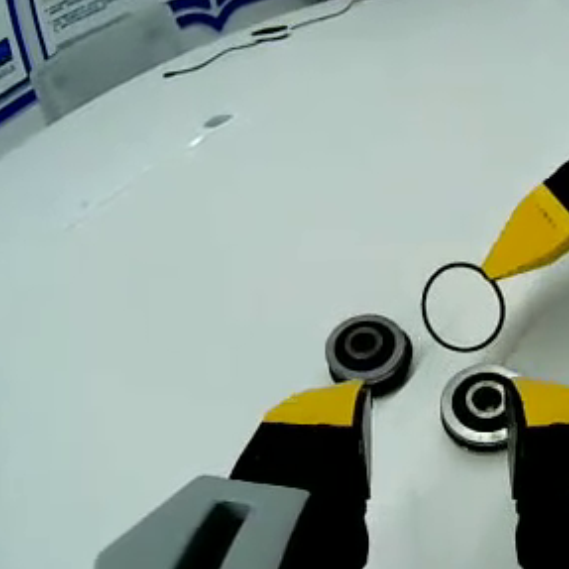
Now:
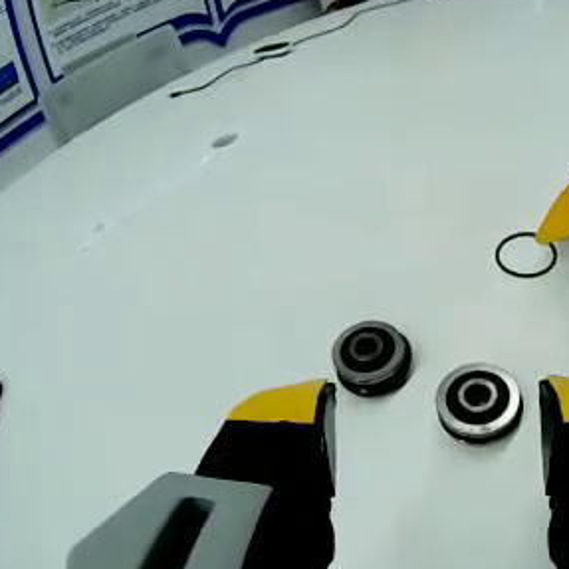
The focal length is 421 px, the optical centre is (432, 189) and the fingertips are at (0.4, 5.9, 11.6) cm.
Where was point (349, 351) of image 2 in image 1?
[345, 347]
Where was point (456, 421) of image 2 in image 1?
[463, 427]
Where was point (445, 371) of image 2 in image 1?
[450, 372]
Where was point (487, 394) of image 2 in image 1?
[497, 399]
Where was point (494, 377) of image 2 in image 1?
[505, 381]
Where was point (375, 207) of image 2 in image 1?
[372, 194]
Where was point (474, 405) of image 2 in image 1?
[482, 410]
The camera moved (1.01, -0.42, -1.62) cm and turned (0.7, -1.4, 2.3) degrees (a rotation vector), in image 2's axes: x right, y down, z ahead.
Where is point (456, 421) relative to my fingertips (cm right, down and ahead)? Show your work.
Same point in image 1: (463, 427)
Lens distortion: too large to triangulate
Depth by eye ≈ 18.0 cm
Right of the camera ≈ 1.2 cm
Down from the camera ≈ 11.1 cm
From the fingertips = (right, down, depth) − fingertips = (1.2, 11.1, 18.0) − (0.4, 5.9, 11.6) = (0.8, 5.2, 6.4) cm
If I closed now, would that point be between the fingertips? no
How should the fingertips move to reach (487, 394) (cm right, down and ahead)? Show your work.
Same point in image 1: (497, 399)
Lens distortion: large, but it has little effect on this depth
Corrected for the turn = (497, 399) rotated by (-0.7, 1.4, -2.3) degrees = (517, 403)
Shift in x = 517 − 487 = 30 px
Pixels from centre = 517 − 432 = 85 px
Depth = (focal length × move right − pixels from centre × move ahead) ÷ shift = (421 × 1.01 − 85 × (-1.62)) ÷ 30 = (425.21 − (-137.7)) ÷ 30 = 562.91 ÷ 30 = 18.8 cm
Right of the camera ≈ 2.7 cm
Down from the camera ≈ 10.1 cm
From the fingertips = (right, down, depth) − fingertips = (2.7, 10.1, 18.8) − (0.4, 5.9, 11.6) = (2.3, 4.2, 7.2) cm
If I closed now, would that point be between the fingertips? no
